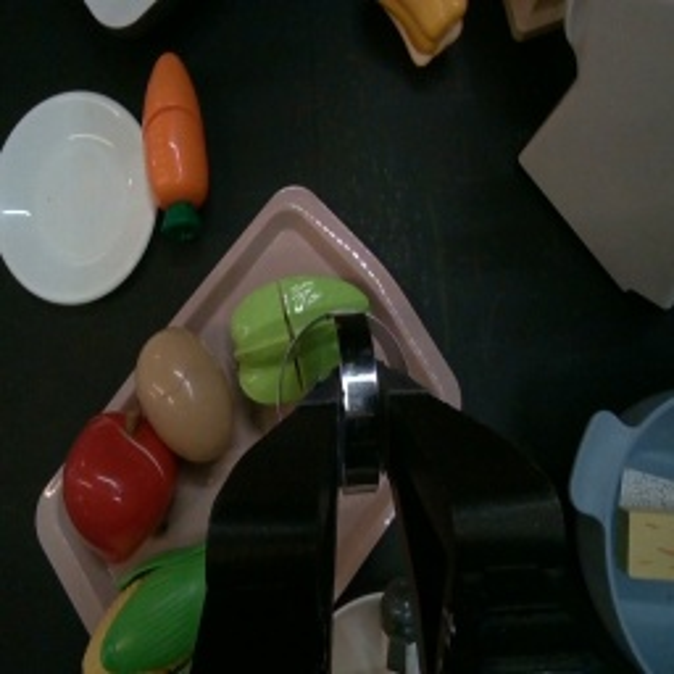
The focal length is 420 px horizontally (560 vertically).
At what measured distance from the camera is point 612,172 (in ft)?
0.657

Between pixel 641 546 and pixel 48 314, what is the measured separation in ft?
1.104

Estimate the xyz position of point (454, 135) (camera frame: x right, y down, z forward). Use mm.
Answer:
(69, -90, 248)

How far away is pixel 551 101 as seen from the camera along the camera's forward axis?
25.1cm

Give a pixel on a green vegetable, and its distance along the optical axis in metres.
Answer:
[298, 340], 0.202 metres

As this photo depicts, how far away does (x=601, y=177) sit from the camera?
20.6 cm

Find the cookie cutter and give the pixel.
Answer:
(359, 419)

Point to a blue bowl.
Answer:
(620, 493)

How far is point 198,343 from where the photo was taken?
21.5 cm

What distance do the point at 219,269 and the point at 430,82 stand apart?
15.2cm

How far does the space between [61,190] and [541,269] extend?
28.4cm

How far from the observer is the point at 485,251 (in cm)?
24.1

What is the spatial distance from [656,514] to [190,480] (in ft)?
0.817

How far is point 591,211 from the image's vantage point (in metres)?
0.223

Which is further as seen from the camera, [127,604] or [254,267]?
[254,267]

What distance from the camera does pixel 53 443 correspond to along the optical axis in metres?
0.227

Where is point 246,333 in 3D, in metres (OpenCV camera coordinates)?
(-0.047, -0.001, 0.208)

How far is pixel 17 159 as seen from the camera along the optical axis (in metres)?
0.239

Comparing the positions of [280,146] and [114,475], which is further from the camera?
[280,146]
